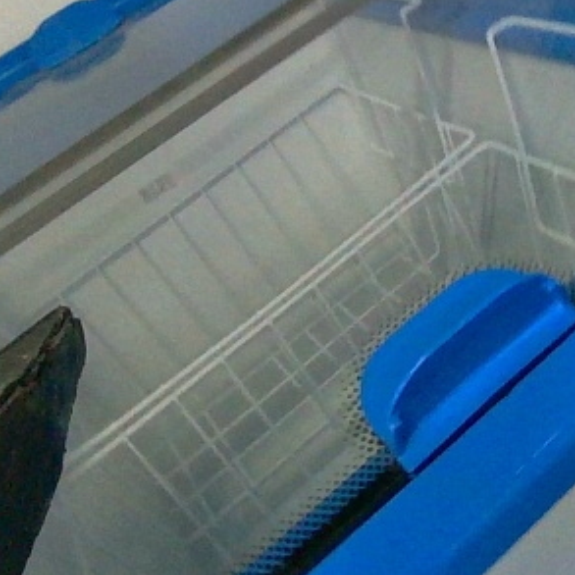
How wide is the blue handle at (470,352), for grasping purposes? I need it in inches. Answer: 1.4
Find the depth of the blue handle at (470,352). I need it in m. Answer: 0.252
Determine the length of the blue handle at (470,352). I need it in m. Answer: 0.074
